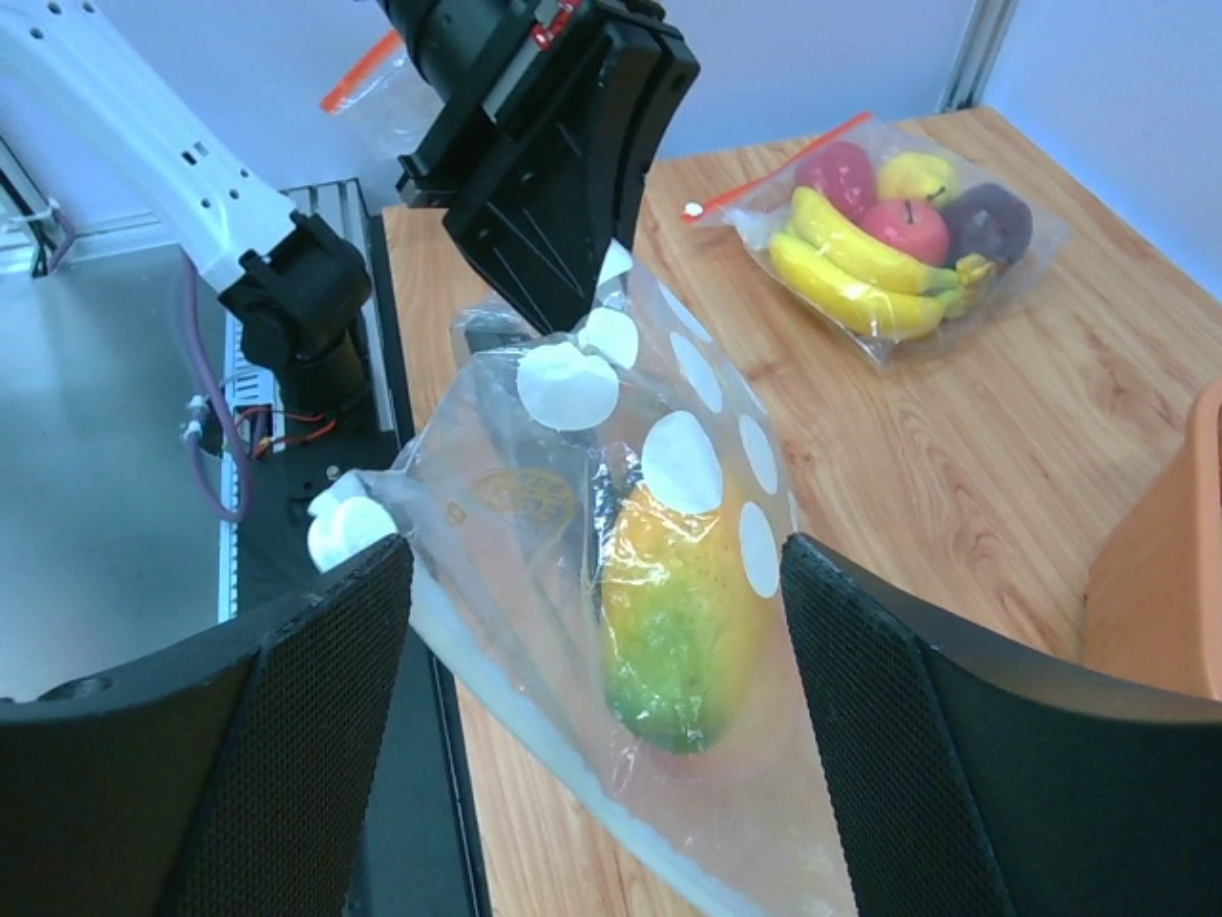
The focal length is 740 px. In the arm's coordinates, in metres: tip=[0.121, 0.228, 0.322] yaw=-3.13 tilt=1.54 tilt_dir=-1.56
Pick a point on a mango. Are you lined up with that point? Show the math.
Mango: at (682, 604)
Where the gripper would land if lowered vertically: (600, 669)
Error right in the picture ≈ 0.022 m
Error up in the picture ≈ 0.018 m
Picture right, in the arm's axes = (cos(yaw), sin(yaw)) = (cos(-3.13), sin(-3.13)) = (-1.000, -0.012)
Picture up, in the arm's axes = (-sin(yaw), cos(yaw)) = (0.012, -1.000)
Move = error right × picture right + error up × picture up = 0.022 × (-1.000, -0.012) + 0.018 × (0.012, -1.000) = (-0.022, -0.018) m
Target = tip + move = (0.121, 0.228) + (-0.022, -0.018) = (0.099, 0.210) m
Distance to move = √((-0.022)² + (-0.018)²) = 0.028 m
Lined up (within 0.02 m)? 0.028 ≥ 0.02, so no
